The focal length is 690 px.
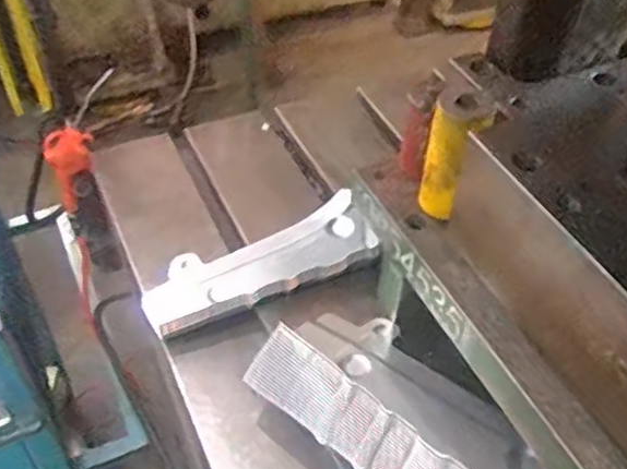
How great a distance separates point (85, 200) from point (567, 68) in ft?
2.25

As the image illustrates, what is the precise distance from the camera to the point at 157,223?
0.90m

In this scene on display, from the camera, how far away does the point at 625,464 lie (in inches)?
18.73

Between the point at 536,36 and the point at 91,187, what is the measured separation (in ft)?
2.16

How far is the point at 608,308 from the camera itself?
46.0 cm

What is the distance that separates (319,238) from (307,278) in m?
0.10

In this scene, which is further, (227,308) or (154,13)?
(154,13)

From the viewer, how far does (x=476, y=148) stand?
21.63 inches

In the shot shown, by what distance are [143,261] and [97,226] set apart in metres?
0.21

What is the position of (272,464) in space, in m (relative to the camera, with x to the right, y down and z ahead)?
(-0.040, 0.226, 0.676)

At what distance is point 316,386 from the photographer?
0.62 meters

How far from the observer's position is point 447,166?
1.951ft

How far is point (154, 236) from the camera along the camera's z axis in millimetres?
886

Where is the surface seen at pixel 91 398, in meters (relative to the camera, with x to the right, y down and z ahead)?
(-0.572, 0.424, 1.801)

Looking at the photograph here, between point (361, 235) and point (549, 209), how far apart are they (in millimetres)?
387

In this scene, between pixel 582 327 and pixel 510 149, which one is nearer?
pixel 582 327

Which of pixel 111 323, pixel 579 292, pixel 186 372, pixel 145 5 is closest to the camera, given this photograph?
pixel 579 292

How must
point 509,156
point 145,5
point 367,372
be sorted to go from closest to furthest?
point 509,156, point 367,372, point 145,5

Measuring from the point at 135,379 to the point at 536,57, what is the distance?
39.52 inches

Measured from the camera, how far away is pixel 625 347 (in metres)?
0.45

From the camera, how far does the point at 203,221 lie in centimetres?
86.7

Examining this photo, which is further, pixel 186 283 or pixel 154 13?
pixel 154 13

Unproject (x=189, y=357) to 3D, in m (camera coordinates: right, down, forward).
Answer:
(-0.136, 0.135, 0.763)
